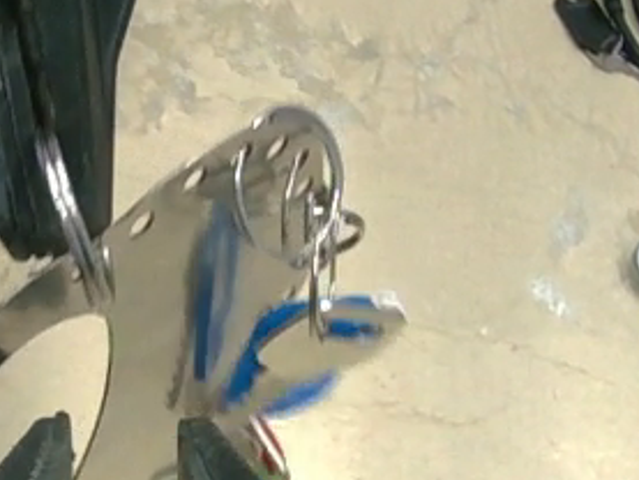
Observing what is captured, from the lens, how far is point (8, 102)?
0.115 metres

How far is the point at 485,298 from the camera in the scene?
0.451 metres

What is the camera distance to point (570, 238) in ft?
1.551

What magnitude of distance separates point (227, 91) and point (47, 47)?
401 millimetres

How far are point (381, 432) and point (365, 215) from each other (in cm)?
10.8

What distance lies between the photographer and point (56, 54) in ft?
0.375

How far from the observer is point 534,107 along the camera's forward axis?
1.704ft

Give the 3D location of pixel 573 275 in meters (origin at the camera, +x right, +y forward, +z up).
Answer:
(0.107, 0.461, -0.015)

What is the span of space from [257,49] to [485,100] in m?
0.119

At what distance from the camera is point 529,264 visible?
463mm

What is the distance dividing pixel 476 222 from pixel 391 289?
0.056 meters

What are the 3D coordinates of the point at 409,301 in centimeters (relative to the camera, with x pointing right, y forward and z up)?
(3.7, 44.6, -2.6)

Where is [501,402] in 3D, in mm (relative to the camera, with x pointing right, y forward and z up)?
(71, 422, -65)

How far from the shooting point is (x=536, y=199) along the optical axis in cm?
48.5

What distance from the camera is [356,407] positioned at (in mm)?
414

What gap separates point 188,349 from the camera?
0.153 meters
